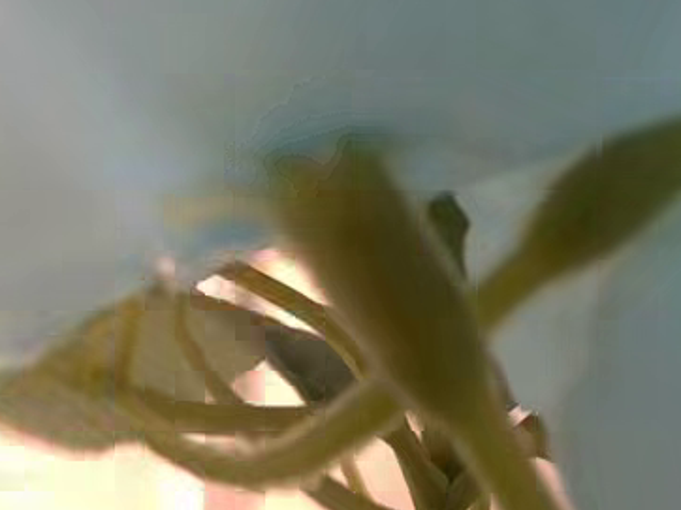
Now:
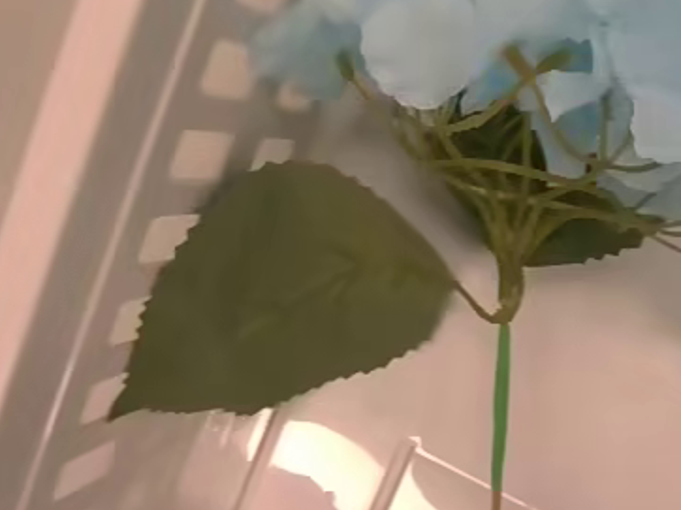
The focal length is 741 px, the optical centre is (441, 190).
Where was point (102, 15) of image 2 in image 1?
out of view
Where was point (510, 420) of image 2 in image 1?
out of view
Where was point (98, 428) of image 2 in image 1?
out of view
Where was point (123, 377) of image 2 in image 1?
out of view
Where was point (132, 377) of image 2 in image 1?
out of view
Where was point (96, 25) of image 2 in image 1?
out of view
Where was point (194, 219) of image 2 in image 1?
out of view
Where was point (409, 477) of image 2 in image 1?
out of view
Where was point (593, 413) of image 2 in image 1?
out of view
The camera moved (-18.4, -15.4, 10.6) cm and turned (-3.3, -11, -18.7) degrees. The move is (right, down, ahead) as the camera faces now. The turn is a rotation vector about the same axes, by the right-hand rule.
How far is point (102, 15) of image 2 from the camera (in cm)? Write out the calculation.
In image 1: out of view, so can't triangulate
Estimated depth ≈ 16.3 cm
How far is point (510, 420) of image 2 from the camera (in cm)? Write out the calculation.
In image 1: out of view, so can't triangulate
Estimated depth ≈ 25.3 cm
